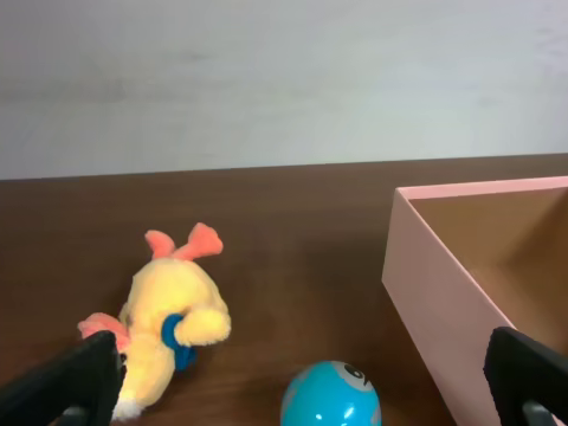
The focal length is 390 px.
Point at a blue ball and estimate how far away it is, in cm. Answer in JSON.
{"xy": [331, 397], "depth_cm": 20.7}
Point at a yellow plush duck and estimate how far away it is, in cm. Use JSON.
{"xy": [173, 314], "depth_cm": 26.7}
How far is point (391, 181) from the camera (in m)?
0.585
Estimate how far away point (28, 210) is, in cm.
49.5
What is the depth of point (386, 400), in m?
0.269
